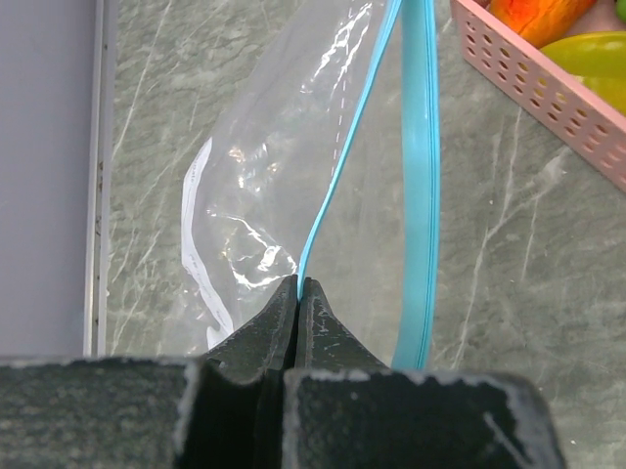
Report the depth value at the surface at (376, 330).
roughly 31.5 cm
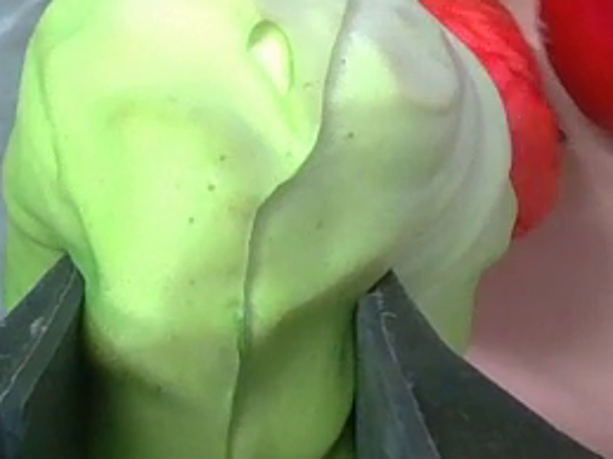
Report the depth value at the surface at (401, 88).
roughly 12.6 cm
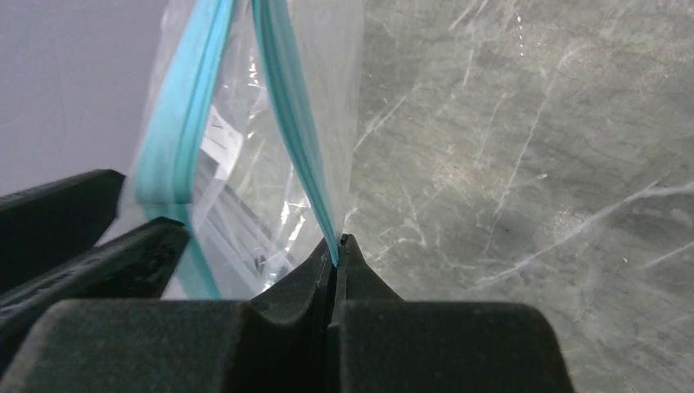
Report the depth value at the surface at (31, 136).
roughly 33.3 cm
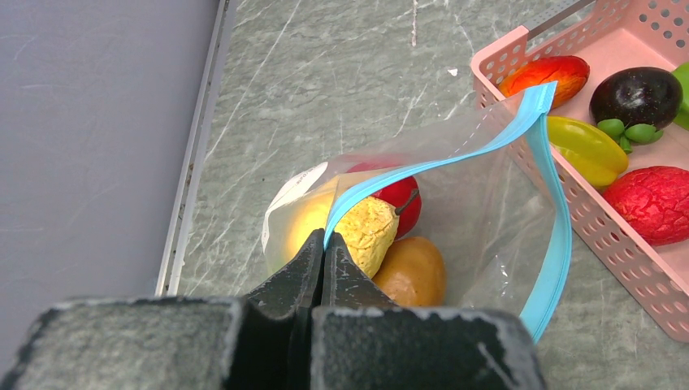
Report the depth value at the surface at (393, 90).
roughly 43.1 cm
